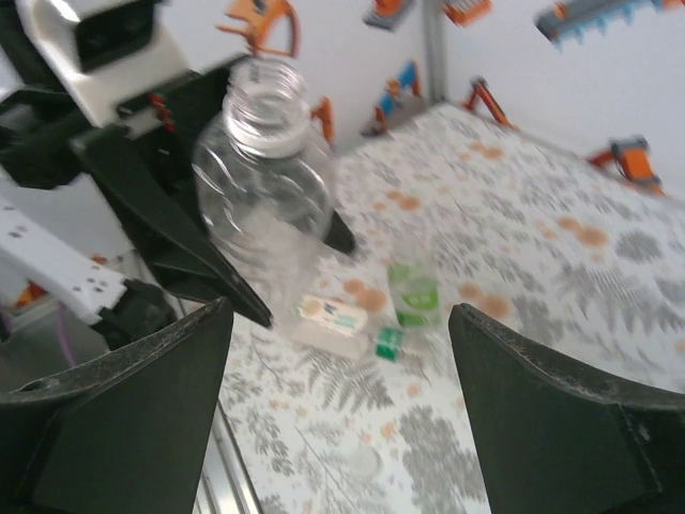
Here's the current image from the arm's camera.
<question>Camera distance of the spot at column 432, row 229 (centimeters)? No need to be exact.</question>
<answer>70 cm.</answer>
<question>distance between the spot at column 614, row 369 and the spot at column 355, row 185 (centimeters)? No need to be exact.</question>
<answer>53 cm.</answer>
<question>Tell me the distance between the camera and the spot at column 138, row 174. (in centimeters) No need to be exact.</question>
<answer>20 cm.</answer>
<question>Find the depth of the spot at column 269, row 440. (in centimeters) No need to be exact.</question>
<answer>52 cm.</answer>
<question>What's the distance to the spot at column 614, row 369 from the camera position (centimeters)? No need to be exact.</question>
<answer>48 cm.</answer>
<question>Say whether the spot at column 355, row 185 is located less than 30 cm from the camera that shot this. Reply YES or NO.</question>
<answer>NO.</answer>
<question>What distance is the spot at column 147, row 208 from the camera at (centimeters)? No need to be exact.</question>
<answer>20 cm.</answer>
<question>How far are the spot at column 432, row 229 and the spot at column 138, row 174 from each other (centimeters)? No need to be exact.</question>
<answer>56 cm.</answer>
